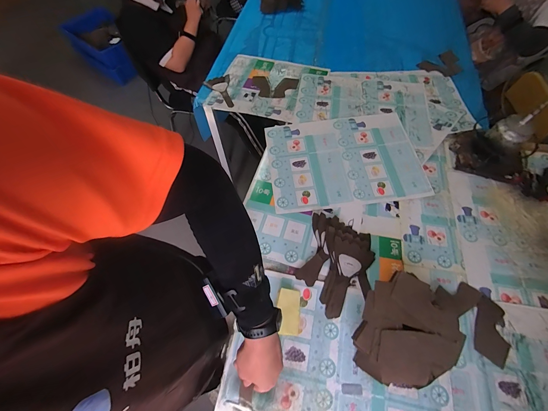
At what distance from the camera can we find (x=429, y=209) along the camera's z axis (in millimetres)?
854

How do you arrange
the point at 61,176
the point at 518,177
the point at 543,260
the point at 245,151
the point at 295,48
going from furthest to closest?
the point at 245,151, the point at 295,48, the point at 518,177, the point at 543,260, the point at 61,176

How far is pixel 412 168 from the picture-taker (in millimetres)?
927

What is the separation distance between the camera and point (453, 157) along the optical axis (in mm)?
957

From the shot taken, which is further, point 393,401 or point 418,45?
point 418,45

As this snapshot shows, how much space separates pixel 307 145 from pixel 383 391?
764 mm

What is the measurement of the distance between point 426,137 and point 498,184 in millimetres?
284

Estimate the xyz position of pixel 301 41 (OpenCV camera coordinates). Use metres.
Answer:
(0.142, -0.862, 1.382)

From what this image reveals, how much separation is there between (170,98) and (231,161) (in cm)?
53.1

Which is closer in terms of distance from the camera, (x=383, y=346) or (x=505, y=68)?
(x=383, y=346)

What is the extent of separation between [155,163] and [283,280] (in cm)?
59.7

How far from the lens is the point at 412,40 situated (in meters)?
1.429

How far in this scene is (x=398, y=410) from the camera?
0.586 metres

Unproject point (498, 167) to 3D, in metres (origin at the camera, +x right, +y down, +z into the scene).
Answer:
(0.751, -0.125, 0.878)

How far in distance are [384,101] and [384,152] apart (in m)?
0.283

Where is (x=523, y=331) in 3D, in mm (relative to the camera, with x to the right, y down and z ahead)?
(618, 312, 650)

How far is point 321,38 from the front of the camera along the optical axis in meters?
1.381

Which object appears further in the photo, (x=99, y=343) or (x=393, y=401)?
(x=393, y=401)

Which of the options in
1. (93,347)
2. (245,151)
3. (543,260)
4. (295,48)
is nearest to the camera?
(93,347)

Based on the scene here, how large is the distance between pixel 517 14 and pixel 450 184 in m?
1.127

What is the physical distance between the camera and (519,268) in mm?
747

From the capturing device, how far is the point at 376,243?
79.4 centimetres

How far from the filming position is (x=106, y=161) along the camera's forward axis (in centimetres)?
17.3
